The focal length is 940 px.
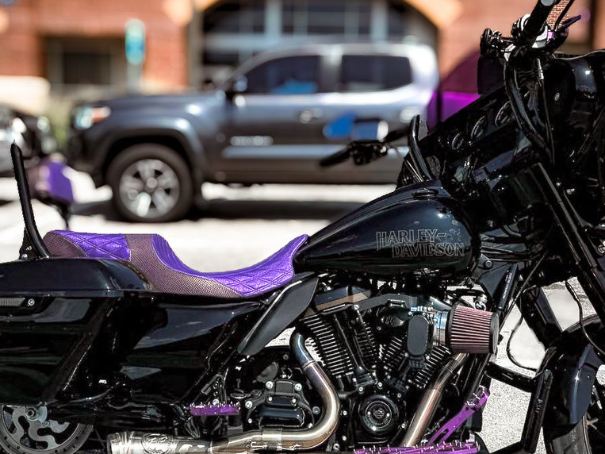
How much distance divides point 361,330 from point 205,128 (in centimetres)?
771

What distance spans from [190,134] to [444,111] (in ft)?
14.3

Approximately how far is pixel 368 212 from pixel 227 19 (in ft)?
93.7

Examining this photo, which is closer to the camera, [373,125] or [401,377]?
[401,377]

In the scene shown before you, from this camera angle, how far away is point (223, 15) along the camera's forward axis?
101 ft

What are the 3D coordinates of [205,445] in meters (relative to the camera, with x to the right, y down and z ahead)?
(-0.32, 0.72, 3.09)

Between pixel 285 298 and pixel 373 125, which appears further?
pixel 373 125

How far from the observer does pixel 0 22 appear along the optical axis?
2803 cm

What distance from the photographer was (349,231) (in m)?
2.98

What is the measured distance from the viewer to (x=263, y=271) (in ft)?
10.4

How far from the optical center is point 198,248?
8591 millimetres

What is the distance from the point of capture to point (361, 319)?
3.04 metres

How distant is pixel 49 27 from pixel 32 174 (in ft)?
84.6

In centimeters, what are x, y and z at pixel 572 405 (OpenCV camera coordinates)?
(85, 56, 298)

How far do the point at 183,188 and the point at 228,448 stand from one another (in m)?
7.52

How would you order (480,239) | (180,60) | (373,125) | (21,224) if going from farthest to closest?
1. (180,60)
2. (21,224)
3. (373,125)
4. (480,239)

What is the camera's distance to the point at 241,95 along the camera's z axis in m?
10.7

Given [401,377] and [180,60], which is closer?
[401,377]

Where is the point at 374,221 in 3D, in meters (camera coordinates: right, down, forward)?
(0.23, -0.02, 2.97)

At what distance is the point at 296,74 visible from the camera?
10865mm

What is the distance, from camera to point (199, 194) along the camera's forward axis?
34.7 feet

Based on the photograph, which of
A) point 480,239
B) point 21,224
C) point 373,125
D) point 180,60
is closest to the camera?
point 480,239

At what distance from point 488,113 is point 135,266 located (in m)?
1.30
